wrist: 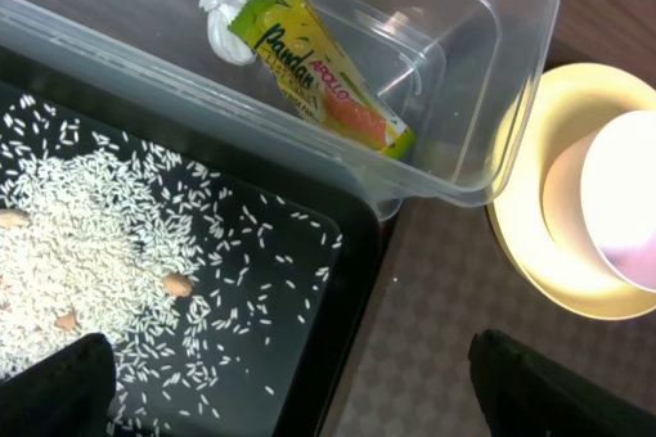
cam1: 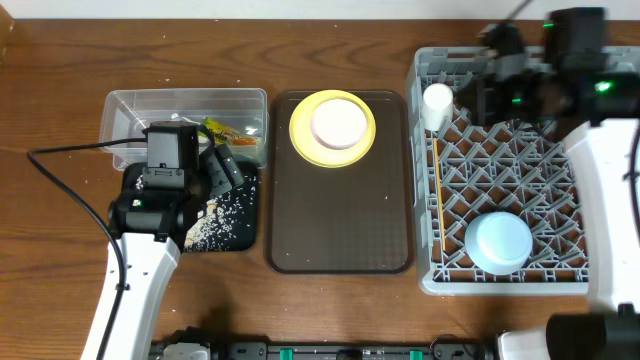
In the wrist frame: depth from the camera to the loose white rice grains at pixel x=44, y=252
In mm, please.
About 240 mm.
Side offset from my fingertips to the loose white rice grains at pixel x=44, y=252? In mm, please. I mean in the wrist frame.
141 mm to the left.
